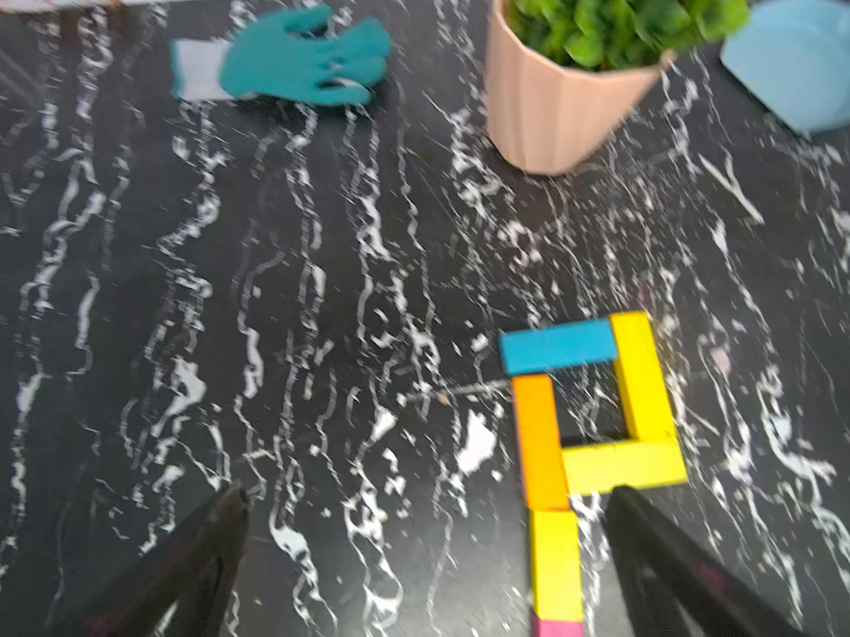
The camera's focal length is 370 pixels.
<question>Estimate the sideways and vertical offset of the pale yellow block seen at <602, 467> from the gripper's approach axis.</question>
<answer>Right: 12.6cm, then down: 13.8cm</answer>
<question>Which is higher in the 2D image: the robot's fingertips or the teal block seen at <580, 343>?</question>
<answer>The teal block seen at <580, 343></answer>
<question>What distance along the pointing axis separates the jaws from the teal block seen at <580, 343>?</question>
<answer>18.9cm</answer>
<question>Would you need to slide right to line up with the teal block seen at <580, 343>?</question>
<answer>Yes</answer>
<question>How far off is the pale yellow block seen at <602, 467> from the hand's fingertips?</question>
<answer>22.6cm</answer>
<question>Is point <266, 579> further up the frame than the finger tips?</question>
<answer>No</answer>
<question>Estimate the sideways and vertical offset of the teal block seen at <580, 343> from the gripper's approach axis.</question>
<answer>Right: 12.1cm, then down: 7.7cm</answer>
